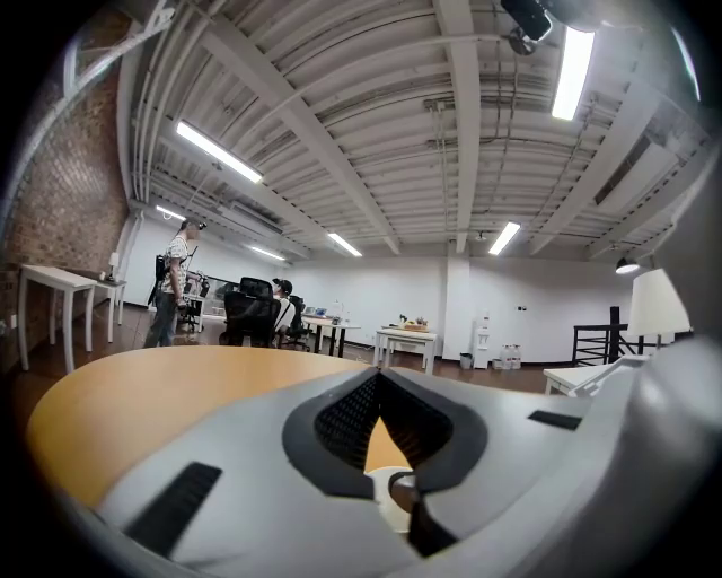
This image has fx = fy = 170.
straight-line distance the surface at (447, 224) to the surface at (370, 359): 3.1 metres
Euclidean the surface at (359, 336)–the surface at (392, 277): 1.8 metres
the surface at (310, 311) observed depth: 4.1 metres
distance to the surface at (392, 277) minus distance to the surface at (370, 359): 1.1 metres
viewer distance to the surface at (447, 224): 3.2 metres
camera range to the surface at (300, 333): 3.1 metres
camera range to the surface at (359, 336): 4.3 metres
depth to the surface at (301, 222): 3.3 metres
